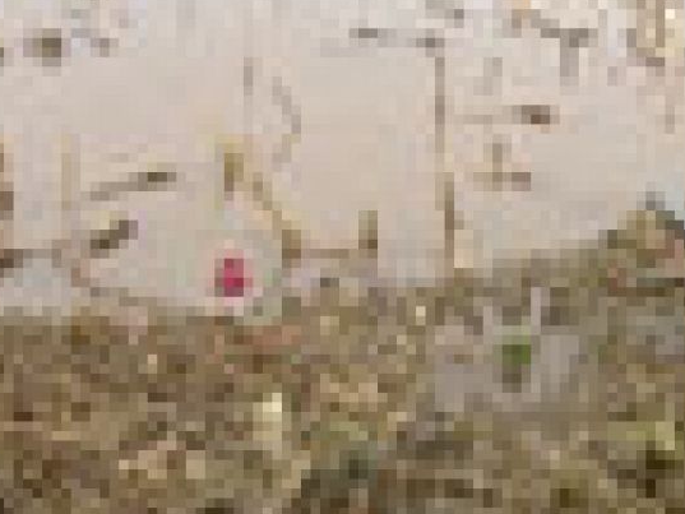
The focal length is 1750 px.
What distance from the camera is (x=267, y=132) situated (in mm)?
7818

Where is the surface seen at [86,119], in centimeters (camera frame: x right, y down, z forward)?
(-115, -63, 807)

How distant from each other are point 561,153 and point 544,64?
1.55 metres

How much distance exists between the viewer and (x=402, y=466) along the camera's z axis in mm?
4483

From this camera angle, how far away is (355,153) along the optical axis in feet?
24.7

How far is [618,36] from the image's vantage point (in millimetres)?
9657

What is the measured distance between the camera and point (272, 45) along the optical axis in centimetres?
946

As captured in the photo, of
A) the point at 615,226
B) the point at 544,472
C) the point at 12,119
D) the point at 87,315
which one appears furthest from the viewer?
the point at 12,119

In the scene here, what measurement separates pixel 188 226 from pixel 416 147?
4.46ft

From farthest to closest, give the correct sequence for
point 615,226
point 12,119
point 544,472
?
point 12,119
point 615,226
point 544,472

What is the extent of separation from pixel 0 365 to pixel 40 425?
477mm

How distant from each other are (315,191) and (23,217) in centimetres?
113

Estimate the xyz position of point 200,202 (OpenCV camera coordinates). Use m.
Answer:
(-0.54, -0.21, 6.90)

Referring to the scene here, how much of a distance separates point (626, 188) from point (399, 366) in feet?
7.63

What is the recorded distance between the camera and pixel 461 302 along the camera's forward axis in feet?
18.5

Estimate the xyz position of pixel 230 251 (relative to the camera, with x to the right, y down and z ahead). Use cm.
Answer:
(-40, -2, 638)

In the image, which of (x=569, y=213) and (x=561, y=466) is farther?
(x=569, y=213)

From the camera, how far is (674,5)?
10398 millimetres

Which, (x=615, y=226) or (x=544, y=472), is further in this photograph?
(x=615, y=226)

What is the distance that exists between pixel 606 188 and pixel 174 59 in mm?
2876

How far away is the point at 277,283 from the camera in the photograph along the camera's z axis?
6087mm

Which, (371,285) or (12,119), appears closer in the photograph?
(371,285)

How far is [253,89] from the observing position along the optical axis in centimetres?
852
